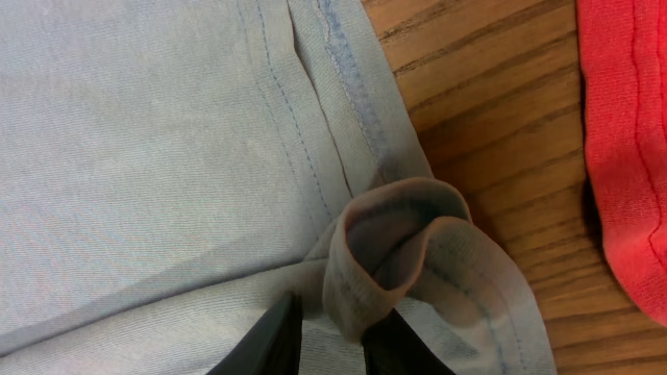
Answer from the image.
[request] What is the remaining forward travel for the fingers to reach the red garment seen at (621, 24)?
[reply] 1 inch from the fingertips.
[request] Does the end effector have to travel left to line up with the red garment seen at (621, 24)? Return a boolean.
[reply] False
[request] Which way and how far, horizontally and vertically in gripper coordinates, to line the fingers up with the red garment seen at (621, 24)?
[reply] You'd move 7.6 cm right and 7.3 cm up.
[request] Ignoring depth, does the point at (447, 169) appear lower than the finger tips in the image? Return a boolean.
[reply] False.
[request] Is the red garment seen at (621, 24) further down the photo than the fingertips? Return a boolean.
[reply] False.
